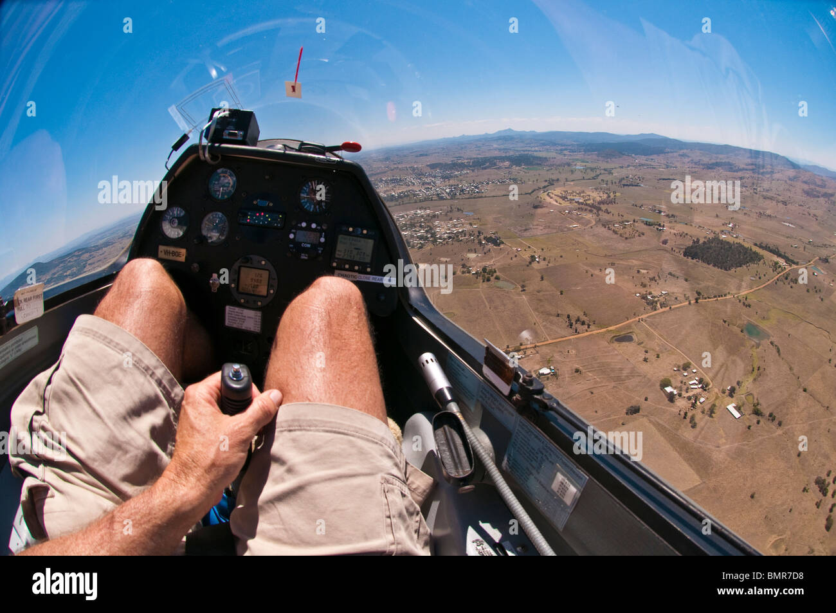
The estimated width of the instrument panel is 20.2 inches.
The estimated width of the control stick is 1.4 inches.
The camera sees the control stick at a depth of 19.5 inches.
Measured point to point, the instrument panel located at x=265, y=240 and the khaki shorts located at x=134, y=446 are 19.4 inches apart.
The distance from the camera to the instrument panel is 35.5 inches.
